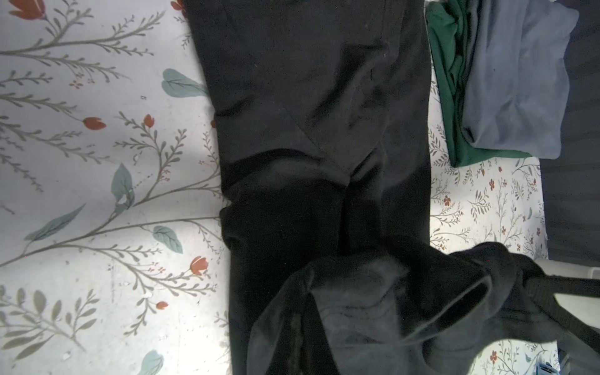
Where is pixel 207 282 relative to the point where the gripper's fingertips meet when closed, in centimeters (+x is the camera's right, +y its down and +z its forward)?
(-6.6, 1.4, 5.8)

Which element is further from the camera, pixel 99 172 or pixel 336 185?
pixel 336 185

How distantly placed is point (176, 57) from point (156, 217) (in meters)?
0.105

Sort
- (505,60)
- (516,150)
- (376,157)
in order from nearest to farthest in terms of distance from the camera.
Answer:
(376,157), (505,60), (516,150)

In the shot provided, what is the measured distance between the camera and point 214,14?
0.151 meters

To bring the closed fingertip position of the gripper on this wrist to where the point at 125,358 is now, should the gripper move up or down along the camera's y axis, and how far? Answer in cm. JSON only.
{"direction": "down", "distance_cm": 4.8}

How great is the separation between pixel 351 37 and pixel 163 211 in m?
0.201

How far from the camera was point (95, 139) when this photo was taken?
0.419 feet

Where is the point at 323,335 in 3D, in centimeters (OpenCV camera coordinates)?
(0.8, 4.6, 7.0)

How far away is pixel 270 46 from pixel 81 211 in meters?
0.161

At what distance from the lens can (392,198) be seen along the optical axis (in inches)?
8.43

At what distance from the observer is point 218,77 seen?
0.499 feet

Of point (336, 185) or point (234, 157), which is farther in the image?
point (336, 185)

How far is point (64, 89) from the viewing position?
0.402 feet

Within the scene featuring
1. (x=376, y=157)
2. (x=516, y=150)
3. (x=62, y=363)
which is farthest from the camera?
(x=516, y=150)

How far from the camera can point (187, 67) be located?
15.1cm

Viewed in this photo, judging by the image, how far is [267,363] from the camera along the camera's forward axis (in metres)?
0.115

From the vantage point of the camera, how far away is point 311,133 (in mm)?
164

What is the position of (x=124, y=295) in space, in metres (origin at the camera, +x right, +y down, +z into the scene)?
(-0.110, 0.063, 0.131)

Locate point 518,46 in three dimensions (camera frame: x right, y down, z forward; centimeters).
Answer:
(30.6, -18.5, 29.4)

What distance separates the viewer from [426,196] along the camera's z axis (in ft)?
0.793

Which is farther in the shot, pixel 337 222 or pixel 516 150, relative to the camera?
pixel 516 150

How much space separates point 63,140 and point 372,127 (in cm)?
21.3

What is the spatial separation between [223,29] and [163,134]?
0.083 meters

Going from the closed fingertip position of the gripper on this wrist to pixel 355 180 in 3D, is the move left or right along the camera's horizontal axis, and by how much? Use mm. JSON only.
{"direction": "right", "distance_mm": 50}

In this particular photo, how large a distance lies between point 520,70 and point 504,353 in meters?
0.417

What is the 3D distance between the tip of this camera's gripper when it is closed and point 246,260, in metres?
0.068
